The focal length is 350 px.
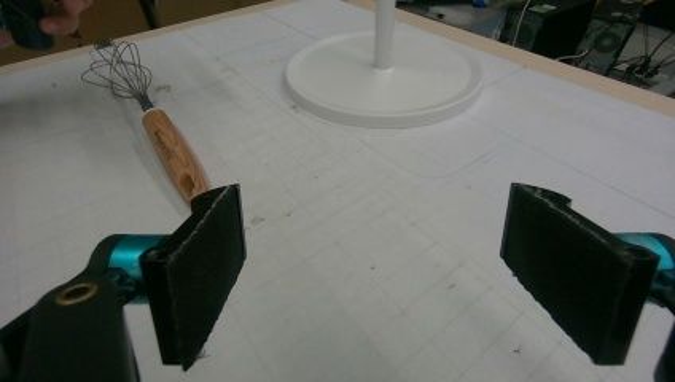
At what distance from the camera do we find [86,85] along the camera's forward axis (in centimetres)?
39.0

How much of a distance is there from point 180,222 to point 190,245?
0.580 feet

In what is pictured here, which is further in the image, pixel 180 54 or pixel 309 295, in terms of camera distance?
pixel 180 54

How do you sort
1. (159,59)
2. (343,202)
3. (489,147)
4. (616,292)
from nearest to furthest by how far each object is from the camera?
1. (616,292)
2. (343,202)
3. (489,147)
4. (159,59)

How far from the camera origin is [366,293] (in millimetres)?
186

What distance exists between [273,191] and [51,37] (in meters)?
0.208

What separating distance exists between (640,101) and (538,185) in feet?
0.585

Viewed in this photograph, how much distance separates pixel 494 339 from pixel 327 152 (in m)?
0.176

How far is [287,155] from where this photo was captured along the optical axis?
0.280m

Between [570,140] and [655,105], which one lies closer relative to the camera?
[570,140]

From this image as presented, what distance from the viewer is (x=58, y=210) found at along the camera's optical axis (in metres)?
0.244

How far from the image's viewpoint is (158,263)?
0.207 feet

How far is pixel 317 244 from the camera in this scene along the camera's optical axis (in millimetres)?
212

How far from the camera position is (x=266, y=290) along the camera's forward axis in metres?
0.191

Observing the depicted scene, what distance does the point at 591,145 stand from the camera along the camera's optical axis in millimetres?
273

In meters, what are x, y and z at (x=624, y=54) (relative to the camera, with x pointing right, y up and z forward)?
(1.263, 0.595, 1.507)

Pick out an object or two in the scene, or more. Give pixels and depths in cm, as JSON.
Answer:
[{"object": "whisk", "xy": [171, 150], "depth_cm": 25.8}]

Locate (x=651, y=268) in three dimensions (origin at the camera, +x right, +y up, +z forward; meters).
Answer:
(0.058, -0.014, 0.063)
